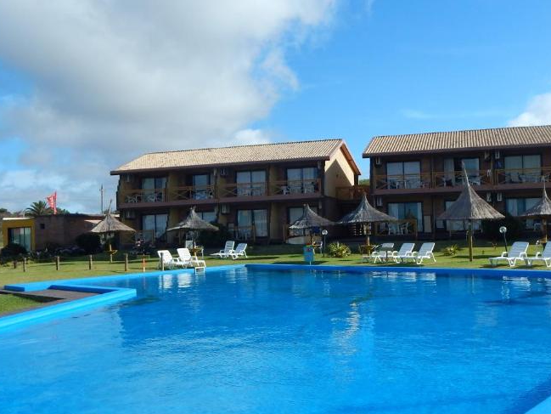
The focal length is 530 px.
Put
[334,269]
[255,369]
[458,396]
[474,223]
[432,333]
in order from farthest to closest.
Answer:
[474,223], [334,269], [432,333], [255,369], [458,396]

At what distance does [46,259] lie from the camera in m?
30.9

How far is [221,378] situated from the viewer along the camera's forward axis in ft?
24.6

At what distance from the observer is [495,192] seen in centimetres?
2762

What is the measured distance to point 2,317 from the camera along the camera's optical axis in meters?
11.6

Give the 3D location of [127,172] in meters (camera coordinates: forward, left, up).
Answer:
(33.94, 9.03, 2.07)

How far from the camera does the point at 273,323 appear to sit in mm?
11292

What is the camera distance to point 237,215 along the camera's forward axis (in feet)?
108

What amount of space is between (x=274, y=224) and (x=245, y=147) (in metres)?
6.96

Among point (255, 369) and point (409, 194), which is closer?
point (255, 369)

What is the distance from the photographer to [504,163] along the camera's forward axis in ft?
93.4

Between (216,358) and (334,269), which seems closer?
(216,358)

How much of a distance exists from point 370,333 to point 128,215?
27.4 meters

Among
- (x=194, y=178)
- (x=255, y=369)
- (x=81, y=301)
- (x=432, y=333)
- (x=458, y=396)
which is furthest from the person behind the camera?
(x=194, y=178)

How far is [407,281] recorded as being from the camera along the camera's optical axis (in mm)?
17077

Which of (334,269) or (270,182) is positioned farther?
(270,182)

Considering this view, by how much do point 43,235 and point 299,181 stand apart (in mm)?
15988

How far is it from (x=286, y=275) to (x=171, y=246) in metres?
13.4

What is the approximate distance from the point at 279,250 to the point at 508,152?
538 inches

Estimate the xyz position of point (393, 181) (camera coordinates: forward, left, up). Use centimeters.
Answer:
(2986, -676, 145)

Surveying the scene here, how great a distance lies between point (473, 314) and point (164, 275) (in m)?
13.8

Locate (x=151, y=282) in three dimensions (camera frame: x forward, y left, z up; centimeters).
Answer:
(2004, 451, -279)

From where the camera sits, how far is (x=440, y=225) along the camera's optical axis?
1143 inches
